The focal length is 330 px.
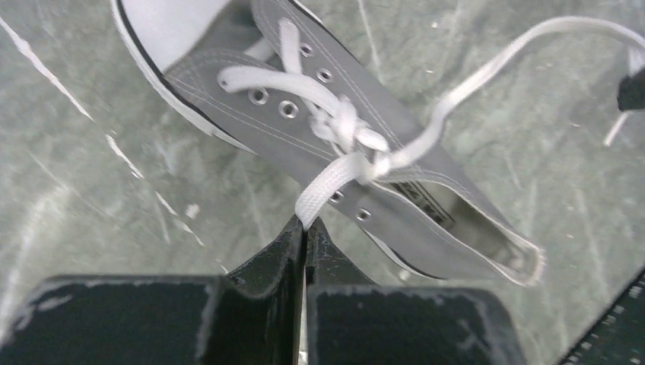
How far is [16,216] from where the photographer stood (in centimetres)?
17.7

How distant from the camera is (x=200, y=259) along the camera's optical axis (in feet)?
0.64

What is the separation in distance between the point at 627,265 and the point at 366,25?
0.27 meters

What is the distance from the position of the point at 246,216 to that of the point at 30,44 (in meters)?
0.15

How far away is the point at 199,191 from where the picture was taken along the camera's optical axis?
19.6 cm

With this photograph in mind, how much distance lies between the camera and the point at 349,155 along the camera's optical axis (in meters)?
0.14

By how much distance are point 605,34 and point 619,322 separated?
0.22m

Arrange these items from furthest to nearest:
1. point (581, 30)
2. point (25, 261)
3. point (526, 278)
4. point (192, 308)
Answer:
point (581, 30)
point (25, 261)
point (526, 278)
point (192, 308)

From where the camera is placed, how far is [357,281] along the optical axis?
79mm

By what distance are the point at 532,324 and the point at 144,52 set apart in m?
0.30

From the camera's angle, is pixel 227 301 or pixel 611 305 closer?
pixel 227 301

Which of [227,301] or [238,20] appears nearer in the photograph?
[227,301]

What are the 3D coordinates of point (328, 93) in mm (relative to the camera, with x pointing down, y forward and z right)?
(-41, 149, 3)

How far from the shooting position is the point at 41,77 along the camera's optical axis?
18.0 centimetres

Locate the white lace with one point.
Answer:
[335,176]

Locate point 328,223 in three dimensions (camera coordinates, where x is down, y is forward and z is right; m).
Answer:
(0.025, 0.210, 0.004)

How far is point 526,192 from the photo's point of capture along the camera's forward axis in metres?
0.24

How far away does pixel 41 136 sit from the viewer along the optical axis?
180mm
